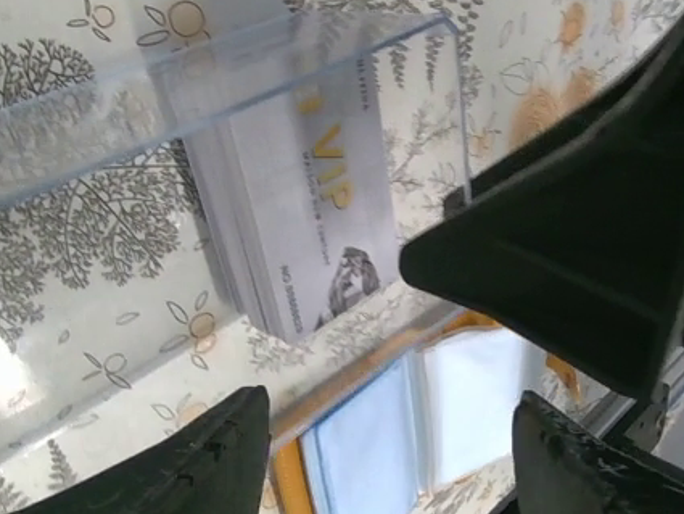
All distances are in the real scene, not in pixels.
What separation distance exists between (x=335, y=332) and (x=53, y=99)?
141 mm

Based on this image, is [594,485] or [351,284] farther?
[351,284]

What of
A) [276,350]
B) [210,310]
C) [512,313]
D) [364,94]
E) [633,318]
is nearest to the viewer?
[633,318]

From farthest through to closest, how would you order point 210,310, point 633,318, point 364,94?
point 210,310 → point 364,94 → point 633,318

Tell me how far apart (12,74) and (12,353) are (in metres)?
0.074

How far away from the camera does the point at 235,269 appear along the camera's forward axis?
0.226 meters

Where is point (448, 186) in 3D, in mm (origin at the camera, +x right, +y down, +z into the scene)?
(48, -31, 310)

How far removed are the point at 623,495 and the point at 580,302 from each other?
0.095 metres

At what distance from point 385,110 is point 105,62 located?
0.362ft

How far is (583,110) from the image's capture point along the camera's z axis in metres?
0.196

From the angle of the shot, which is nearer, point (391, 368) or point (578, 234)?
point (578, 234)

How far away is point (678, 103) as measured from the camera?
0.442 feet

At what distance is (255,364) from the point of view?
26.1cm

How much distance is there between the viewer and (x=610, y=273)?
164 mm

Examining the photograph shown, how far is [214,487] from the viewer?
10.2 cm

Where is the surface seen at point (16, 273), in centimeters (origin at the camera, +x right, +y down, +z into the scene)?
(-8.7, 0.5, 19.3)

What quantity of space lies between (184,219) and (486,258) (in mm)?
98

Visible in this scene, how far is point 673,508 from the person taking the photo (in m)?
0.078

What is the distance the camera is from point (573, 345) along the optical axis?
0.571ft

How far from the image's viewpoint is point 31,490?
8.34 inches

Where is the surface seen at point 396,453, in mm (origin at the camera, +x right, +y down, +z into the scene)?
(26, 94, 322)

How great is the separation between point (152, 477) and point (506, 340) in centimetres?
25.2

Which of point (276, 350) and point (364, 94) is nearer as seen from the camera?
point (364, 94)
